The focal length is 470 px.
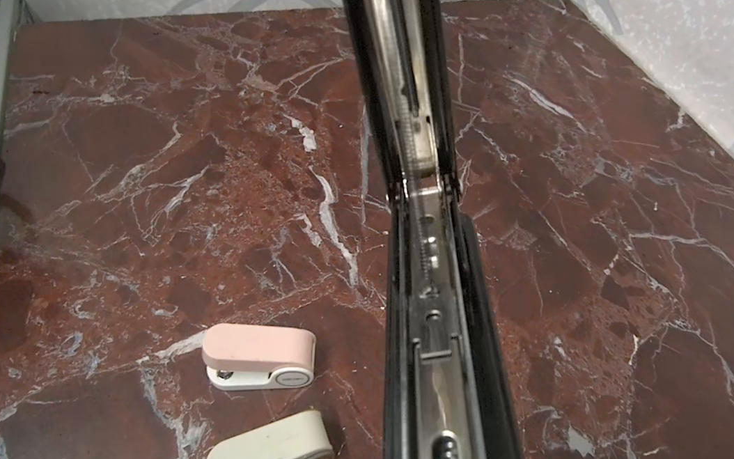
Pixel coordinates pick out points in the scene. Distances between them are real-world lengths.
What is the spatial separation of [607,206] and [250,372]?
1.147 ft

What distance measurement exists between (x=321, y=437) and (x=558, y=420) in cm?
16.2

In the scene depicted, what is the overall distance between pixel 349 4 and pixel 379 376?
260 mm

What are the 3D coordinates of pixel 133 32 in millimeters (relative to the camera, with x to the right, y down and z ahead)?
(-242, -197, 552)

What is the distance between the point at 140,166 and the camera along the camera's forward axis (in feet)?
1.43

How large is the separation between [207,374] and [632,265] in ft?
1.16

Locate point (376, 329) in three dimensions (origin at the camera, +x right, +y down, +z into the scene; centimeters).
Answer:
(1.0, 6.9, 35.1)

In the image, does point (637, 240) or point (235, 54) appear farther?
point (235, 54)

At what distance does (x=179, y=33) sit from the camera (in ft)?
1.83

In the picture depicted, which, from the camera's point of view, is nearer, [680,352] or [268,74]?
[680,352]

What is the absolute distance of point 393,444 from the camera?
8.4 cm

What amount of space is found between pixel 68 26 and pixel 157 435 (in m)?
0.44

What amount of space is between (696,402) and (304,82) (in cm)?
45.8

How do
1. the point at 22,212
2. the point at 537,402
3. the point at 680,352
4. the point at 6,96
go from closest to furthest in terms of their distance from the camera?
the point at 537,402 < the point at 680,352 < the point at 22,212 < the point at 6,96

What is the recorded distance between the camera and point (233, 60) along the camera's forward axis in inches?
21.00

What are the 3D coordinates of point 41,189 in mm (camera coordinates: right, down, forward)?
(-248, -30, 417)

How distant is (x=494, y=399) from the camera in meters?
0.09

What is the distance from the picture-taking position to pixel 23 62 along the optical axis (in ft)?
1.67

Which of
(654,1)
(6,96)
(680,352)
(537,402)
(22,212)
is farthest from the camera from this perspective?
(654,1)

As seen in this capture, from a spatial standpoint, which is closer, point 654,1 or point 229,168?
point 229,168

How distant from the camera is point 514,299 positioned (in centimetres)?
36.9

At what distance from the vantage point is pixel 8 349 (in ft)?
1.11

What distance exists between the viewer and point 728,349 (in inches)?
13.63
